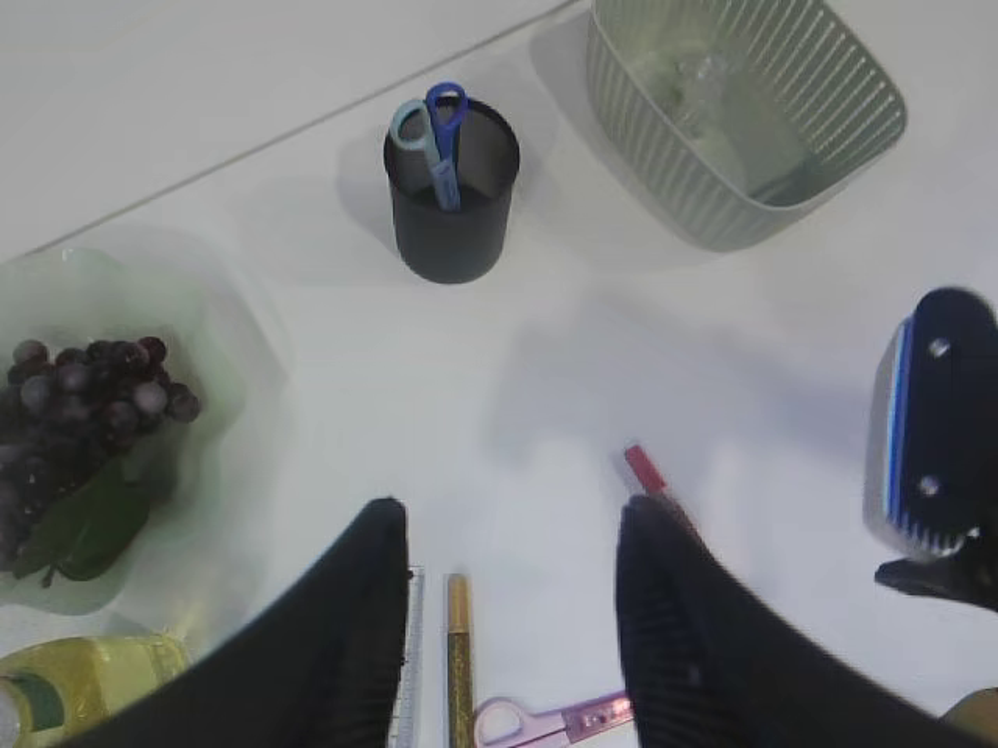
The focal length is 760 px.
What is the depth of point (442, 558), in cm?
48.5
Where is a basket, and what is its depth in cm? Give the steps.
Pixel: (842, 148)
Endpoints: (598, 126), (905, 126)
Size in the image = 905 - 598 = 307 px
True size ~ 20.7 cm
Depth = focal length * true size / size in the image = 760 * 20.7 / 307 = 51.2 cm
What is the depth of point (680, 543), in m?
0.10
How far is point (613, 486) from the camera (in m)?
0.51
